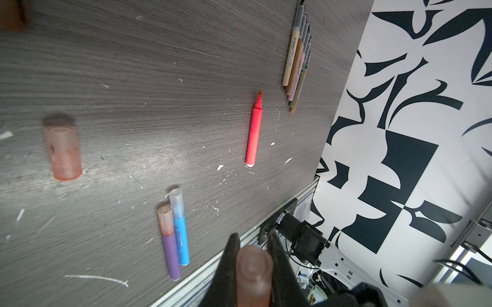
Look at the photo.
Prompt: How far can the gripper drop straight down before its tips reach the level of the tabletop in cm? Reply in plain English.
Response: I'd estimate 13.9 centimeters.

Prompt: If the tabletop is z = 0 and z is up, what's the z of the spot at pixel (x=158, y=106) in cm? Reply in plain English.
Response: It's 0.0 centimeters up.

